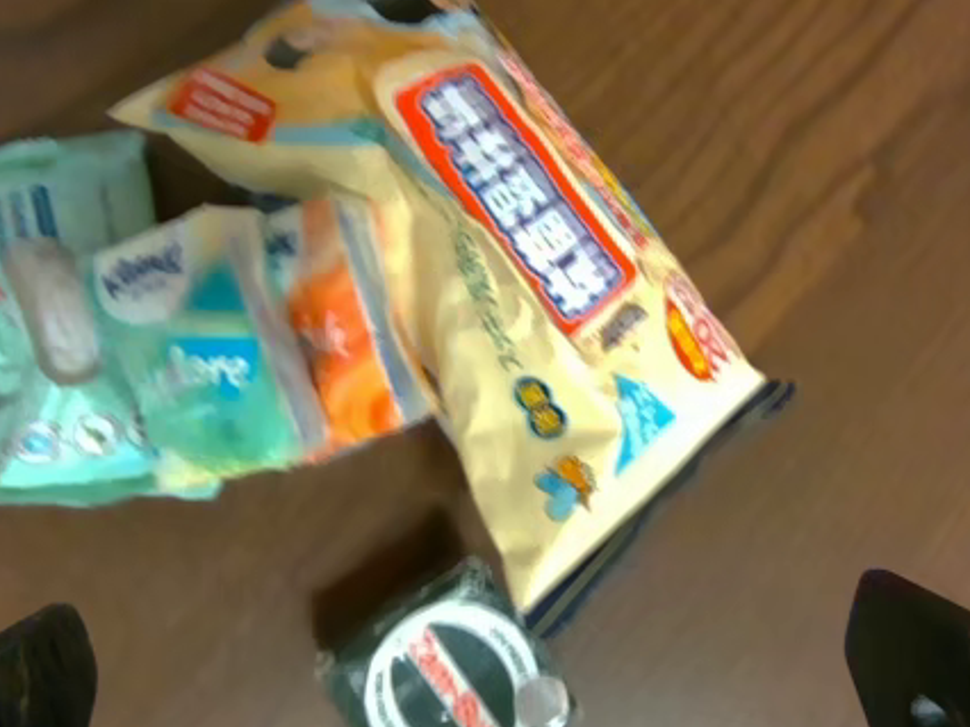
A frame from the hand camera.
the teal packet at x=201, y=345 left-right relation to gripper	left
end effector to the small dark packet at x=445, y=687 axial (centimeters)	10.4
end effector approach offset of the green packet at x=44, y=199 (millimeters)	158
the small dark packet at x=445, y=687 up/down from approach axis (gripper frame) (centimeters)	down 11.5
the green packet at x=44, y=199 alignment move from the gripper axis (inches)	left 5.0; up 1.2
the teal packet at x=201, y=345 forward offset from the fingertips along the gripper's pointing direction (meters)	0.119
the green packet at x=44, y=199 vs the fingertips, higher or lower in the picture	higher
